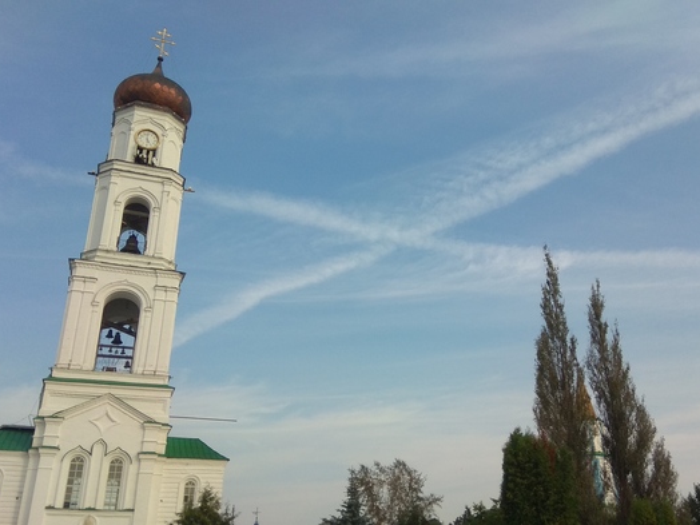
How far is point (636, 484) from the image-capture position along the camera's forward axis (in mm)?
20768

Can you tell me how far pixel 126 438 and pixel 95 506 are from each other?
2.60m

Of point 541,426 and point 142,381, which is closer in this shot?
point 541,426

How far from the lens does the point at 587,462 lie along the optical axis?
20.8 metres

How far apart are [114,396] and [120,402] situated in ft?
1.24

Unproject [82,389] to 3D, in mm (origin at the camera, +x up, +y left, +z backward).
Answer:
(-4959, 10432, -27193)

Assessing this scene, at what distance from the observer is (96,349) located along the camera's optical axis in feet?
92.4

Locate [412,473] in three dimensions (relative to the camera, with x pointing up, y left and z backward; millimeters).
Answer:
(-12904, -3820, -41380)

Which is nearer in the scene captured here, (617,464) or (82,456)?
(617,464)

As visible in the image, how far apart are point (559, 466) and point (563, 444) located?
1802 millimetres

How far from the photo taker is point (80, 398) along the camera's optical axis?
1070 inches

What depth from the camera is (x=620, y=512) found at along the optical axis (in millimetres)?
20522

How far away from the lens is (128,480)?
26.3m

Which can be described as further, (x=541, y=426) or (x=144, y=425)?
(x=144, y=425)

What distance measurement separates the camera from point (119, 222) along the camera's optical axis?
29997mm

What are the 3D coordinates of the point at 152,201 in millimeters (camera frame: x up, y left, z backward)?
(2717, 8672, -30566)

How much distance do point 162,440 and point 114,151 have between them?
517 inches

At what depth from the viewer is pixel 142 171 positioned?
3074cm

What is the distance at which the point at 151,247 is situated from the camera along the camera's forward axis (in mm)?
30013

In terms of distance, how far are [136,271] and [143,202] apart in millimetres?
3515

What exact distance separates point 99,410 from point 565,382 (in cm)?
1755
